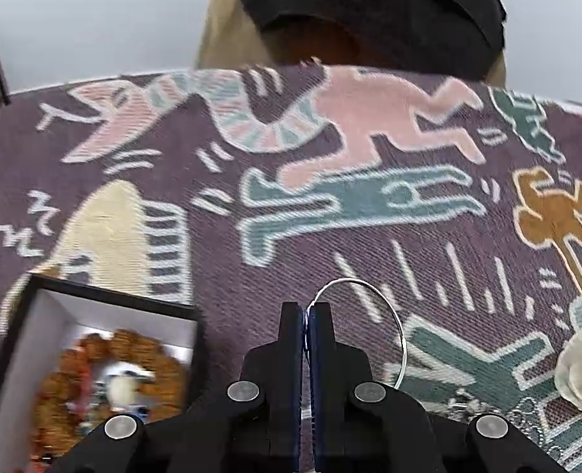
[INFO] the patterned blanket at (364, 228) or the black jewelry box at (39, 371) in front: black jewelry box
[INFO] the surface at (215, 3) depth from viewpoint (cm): 54.0
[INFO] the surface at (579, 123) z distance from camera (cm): 46.2
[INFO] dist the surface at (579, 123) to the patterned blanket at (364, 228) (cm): 43.9
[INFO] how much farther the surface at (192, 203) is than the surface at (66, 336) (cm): 8.4
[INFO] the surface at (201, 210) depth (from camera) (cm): 30.2
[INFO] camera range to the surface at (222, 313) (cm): 25.2
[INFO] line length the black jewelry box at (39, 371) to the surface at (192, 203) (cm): 17.4
